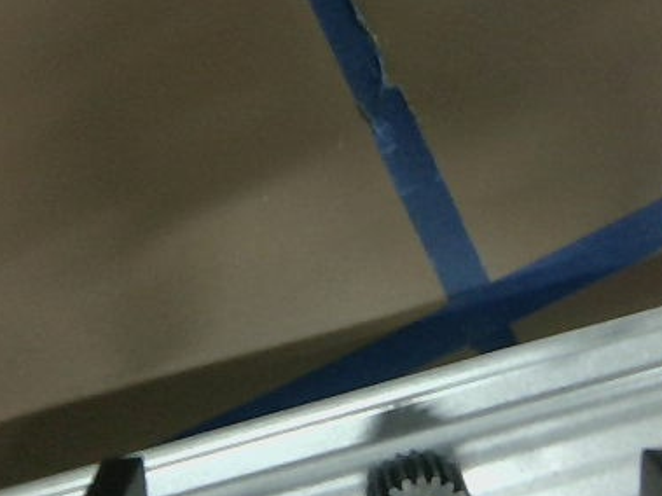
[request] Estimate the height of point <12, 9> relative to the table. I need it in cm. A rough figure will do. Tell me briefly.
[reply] Its height is 0 cm.
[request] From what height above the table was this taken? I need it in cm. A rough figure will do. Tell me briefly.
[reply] It's 17 cm up.
